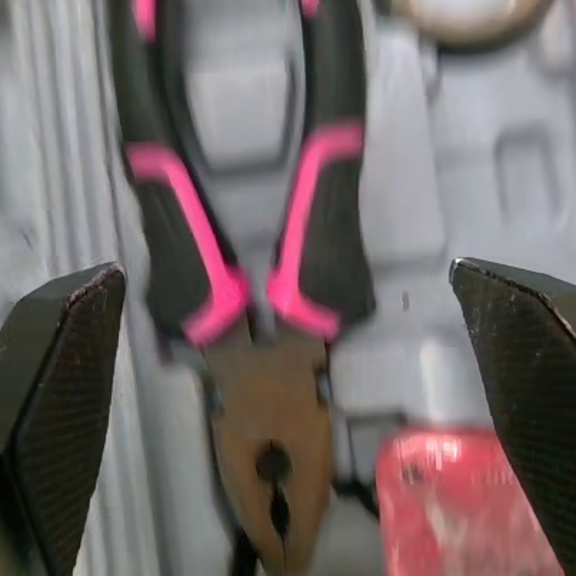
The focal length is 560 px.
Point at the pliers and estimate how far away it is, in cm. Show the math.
Location: (269, 393)
Edge pixels: (147, 246), (358, 222)
Span in pixels = √((358 − 147)² + (246 − 222)²) = 212 px
Actual span ≈ 4.7 cm
Distance from the camera = focal length × actual span / span in pixels = 560 × 4.7 / 212 = 12.4 cm
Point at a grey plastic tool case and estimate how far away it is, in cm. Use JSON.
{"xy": [513, 155], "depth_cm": 12.7}
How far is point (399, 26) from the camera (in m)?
0.133
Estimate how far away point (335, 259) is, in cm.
12.0
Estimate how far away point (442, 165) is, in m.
0.129
